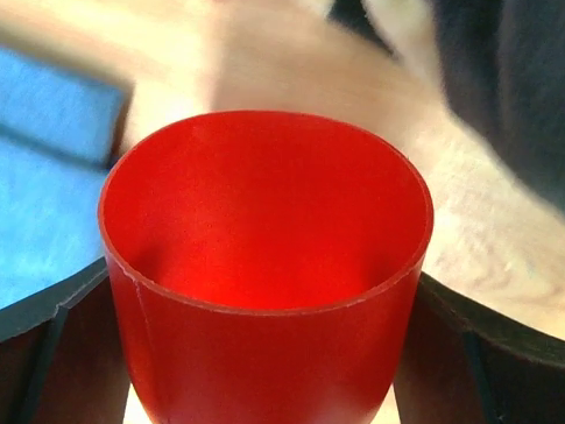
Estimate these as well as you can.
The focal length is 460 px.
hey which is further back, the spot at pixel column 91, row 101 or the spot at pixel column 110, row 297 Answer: the spot at pixel column 91, row 101
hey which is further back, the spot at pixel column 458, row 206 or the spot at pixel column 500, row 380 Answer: the spot at pixel column 458, row 206
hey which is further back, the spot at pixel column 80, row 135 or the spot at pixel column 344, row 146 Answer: the spot at pixel column 80, row 135
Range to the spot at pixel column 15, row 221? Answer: 0.171 meters
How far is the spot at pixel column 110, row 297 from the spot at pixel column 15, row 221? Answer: 0.091 meters
